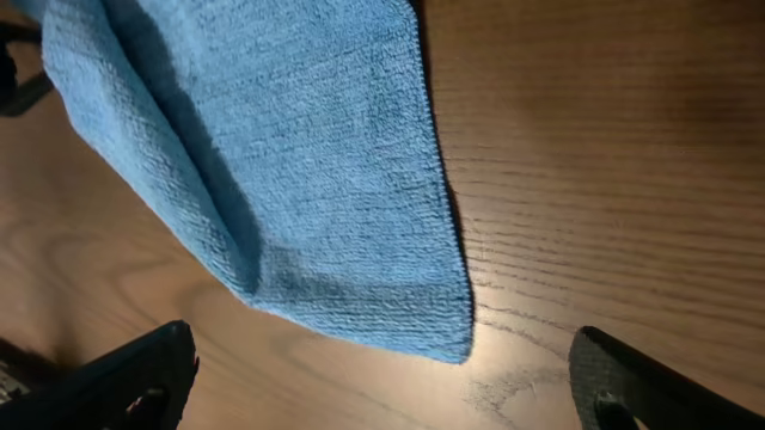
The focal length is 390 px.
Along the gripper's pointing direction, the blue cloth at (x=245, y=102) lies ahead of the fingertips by 14.8 cm.
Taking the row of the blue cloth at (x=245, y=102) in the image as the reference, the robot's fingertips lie below it.
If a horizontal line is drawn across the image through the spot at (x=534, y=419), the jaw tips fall above it.
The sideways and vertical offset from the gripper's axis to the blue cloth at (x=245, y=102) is 7.5 cm to the left and 3.8 cm up.
